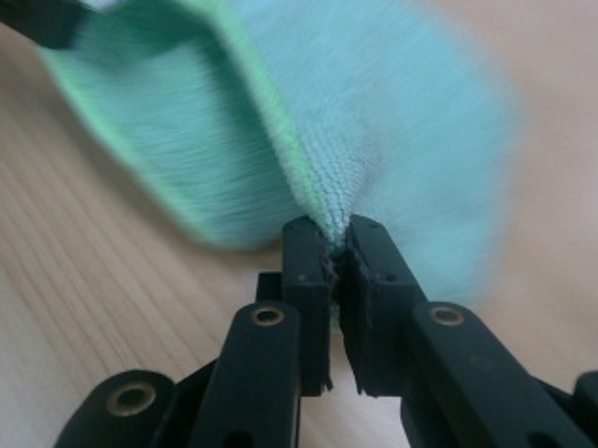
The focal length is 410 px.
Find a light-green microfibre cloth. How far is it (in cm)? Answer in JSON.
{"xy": [209, 76], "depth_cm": 16.1}
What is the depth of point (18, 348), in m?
0.14
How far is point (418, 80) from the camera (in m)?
0.20
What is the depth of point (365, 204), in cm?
17.1
